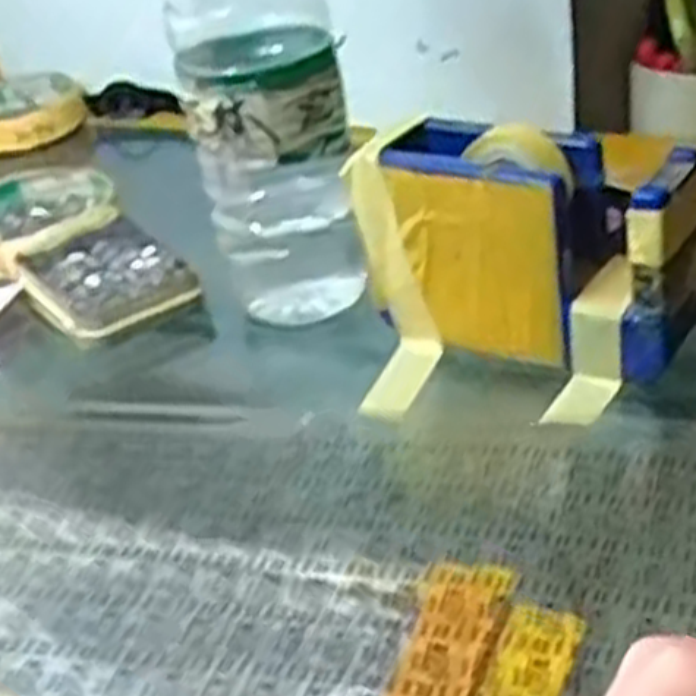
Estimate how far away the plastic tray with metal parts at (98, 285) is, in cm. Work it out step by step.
Endpoints: (37, 311), (175, 252)
True span: about 7.0 cm
Apparent span = sqrt((175 - 37)^2 + (311 - 252)^2) = 150 px
Focal length: about 1150 px
Distance from the camera = focal length * true span / apparent span = 1150 * 7.0 / 150 = 53.7 cm
